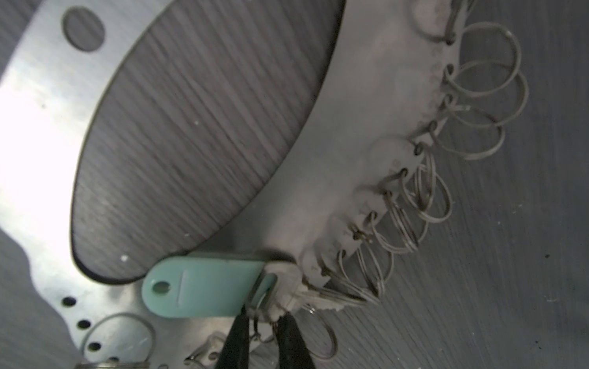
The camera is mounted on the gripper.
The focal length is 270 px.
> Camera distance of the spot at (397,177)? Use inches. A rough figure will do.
Estimated at 4 inches.
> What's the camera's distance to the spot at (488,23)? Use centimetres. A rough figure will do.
The depth is 10 centimetres.
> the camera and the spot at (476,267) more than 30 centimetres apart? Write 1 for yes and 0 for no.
0
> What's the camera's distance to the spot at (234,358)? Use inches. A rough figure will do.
Maybe 3 inches.
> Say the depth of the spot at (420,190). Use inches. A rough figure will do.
5 inches, roughly.
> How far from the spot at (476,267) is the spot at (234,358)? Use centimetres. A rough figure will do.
That's roughly 14 centimetres.
